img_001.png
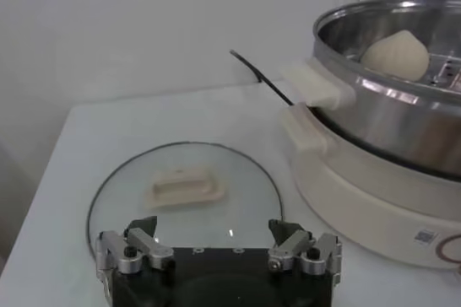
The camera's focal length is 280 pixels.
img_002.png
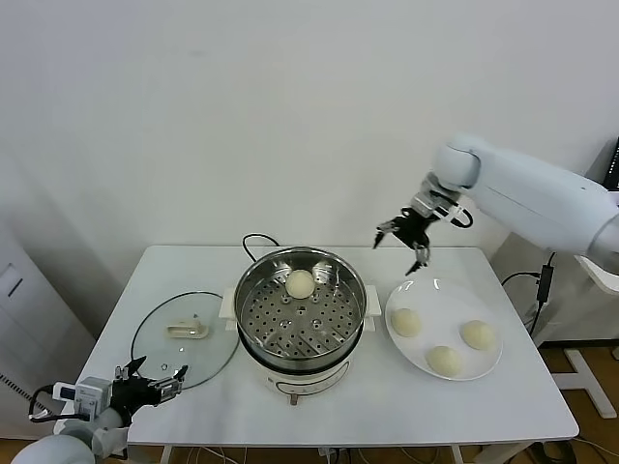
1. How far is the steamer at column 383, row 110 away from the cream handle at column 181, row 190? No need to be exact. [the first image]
26 centimetres or so.
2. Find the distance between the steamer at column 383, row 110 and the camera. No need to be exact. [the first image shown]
Maybe 25 centimetres.
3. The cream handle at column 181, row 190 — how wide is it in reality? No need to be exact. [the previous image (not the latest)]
Probably around 5 centimetres.
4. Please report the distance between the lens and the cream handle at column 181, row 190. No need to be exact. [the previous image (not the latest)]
Close to 40 centimetres.
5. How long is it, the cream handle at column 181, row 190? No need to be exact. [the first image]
It measures roughly 10 centimetres.
